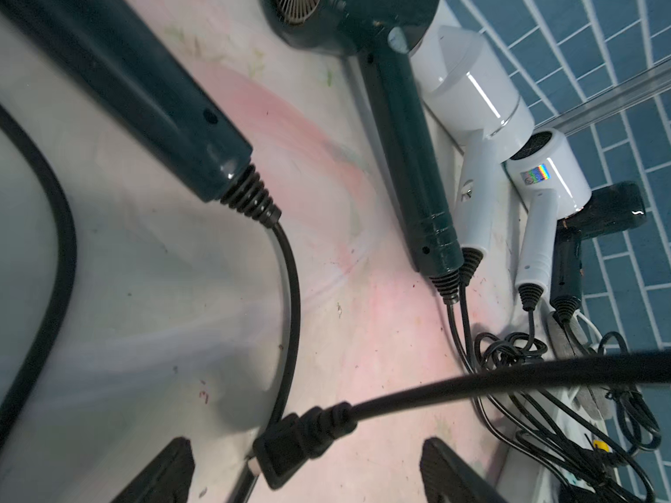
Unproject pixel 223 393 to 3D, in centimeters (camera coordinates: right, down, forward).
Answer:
(-4.8, 5.7, 11.9)

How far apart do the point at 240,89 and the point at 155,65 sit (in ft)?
0.229

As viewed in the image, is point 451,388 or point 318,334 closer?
point 451,388

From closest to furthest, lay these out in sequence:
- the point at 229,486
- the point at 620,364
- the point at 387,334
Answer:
the point at 620,364 < the point at 229,486 < the point at 387,334

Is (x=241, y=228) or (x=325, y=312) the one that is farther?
(x=325, y=312)

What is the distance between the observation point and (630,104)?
586 mm

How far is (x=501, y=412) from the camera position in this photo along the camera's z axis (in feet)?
0.889

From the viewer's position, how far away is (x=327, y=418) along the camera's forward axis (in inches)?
4.21

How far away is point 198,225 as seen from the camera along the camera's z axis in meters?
0.129

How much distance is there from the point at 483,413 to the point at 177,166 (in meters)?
0.287

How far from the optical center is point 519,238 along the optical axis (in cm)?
44.4

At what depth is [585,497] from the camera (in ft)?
0.785

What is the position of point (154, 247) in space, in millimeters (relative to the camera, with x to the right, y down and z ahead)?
(-74, -1, 114)

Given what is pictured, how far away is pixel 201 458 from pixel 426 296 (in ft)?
0.630

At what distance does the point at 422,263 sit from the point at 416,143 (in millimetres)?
82

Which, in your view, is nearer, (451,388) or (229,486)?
(451,388)

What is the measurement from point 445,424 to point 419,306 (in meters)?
0.084

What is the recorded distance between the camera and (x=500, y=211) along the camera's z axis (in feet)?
1.366

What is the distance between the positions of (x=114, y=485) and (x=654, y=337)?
782 millimetres

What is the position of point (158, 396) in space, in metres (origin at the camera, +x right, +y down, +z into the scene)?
(-0.067, 0.051, 0.102)

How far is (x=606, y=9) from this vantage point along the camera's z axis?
0.411 meters

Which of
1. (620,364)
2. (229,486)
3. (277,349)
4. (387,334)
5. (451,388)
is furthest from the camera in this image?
(387,334)

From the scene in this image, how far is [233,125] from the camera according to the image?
4.69 inches
